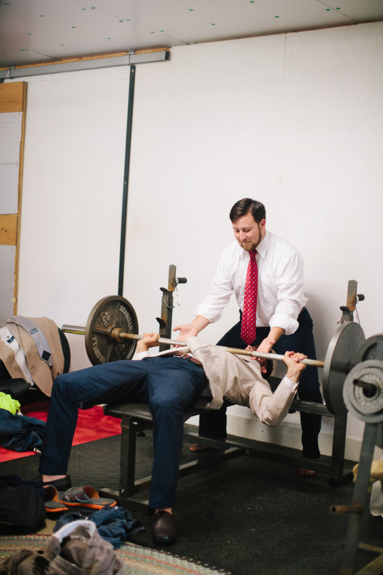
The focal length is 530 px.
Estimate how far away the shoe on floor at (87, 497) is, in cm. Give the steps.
Endpoints: (58, 495), (116, 501)
Actual span ≈ 27.7 cm
Span in pixels = √((116 - 58)² + (501 - 495)²) = 58 px
Depth = focal length × actual span / span in pixels = 530 × 27.7 / 58 = 253.1 cm
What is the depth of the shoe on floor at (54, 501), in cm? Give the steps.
Endpoints: (51, 485), (51, 513)
Actual span ≈ 13.0 cm
Span in pixels = 513 - 485 = 28 px
Depth = focal length × actual span / span in pixels = 530 × 13.0 / 28 = 246.1 cm
